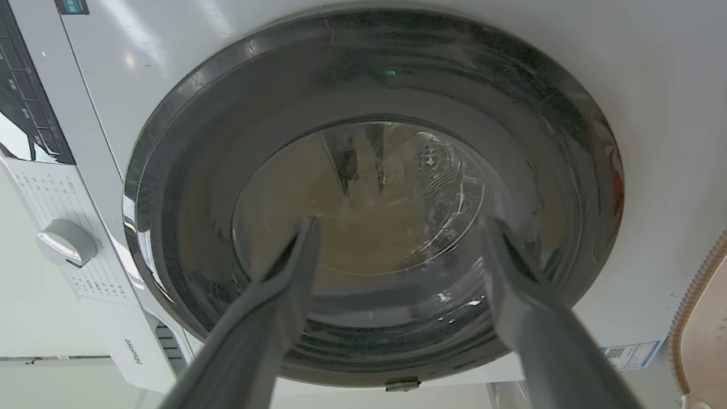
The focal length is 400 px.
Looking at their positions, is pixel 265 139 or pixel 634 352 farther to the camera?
pixel 634 352

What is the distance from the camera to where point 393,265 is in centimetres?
52.9

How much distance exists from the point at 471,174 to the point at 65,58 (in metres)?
0.384

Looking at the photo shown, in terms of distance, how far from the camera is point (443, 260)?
0.523 m

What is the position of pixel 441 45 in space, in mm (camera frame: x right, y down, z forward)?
(56, -113, 283)

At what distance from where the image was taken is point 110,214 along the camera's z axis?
0.454 meters

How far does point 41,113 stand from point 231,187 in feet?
0.616

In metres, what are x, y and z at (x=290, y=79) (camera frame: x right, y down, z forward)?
(-0.053, -0.092, 0.301)

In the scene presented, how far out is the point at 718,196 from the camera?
436 millimetres

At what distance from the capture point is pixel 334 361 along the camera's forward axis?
0.532 metres

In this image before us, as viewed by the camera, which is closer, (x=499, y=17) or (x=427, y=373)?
(x=499, y=17)

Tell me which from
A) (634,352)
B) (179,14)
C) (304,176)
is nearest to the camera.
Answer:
(179,14)

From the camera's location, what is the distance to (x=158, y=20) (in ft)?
1.039

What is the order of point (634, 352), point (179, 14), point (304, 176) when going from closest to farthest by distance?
point (179, 14) < point (304, 176) < point (634, 352)

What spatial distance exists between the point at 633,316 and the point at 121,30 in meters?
0.679

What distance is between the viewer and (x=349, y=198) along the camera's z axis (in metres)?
0.466

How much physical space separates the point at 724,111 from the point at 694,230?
0.157 m

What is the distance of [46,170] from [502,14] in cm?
46.8

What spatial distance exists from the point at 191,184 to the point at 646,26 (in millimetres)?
418

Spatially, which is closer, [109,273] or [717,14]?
[717,14]

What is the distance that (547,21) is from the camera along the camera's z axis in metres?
0.323

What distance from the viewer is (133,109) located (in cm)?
36.1

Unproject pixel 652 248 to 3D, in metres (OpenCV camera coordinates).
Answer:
(0.361, 0.055, 0.472)
